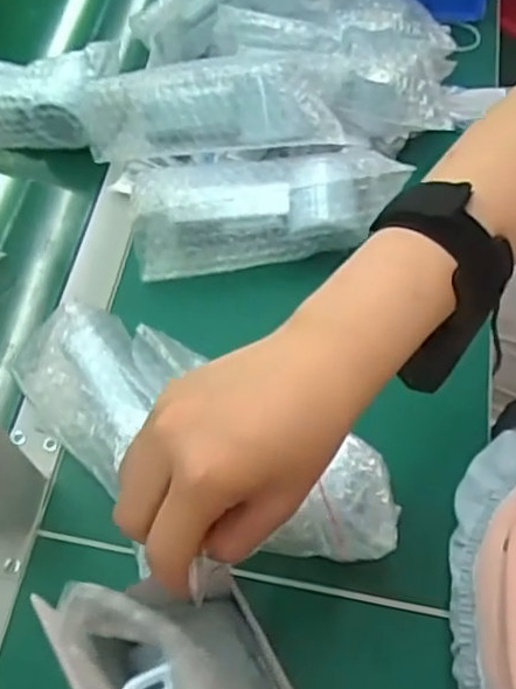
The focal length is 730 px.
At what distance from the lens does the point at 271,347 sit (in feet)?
1.00

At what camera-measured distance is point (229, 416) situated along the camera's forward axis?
27.6 cm

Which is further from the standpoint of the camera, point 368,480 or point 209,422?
point 368,480

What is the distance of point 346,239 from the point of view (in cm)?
57.3

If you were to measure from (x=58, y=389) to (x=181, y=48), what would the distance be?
346 millimetres

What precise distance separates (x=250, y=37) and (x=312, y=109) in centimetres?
10.9

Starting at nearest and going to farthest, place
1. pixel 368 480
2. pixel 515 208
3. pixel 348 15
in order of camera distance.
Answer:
pixel 515 208 → pixel 368 480 → pixel 348 15

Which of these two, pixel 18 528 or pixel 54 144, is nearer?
pixel 18 528

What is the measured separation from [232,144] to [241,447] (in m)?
0.37

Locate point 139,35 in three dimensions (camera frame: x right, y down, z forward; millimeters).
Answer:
(-111, -290, 668)

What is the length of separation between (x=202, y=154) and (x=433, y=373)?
32.4cm

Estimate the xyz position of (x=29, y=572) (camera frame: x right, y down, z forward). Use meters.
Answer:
(-0.155, 0.154, 0.503)

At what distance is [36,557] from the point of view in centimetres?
50.5

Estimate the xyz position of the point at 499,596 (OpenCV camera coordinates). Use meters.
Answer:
(0.114, 0.118, 0.359)

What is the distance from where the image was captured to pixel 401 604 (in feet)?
1.59

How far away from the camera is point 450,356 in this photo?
0.36m

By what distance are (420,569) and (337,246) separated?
248 mm

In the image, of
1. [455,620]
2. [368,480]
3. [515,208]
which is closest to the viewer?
[515,208]

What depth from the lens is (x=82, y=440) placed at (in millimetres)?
475

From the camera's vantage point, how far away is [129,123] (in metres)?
0.59

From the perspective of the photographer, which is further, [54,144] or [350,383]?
[54,144]

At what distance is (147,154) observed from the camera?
0.61 metres

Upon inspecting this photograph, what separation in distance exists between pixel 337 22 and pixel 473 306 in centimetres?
36.9
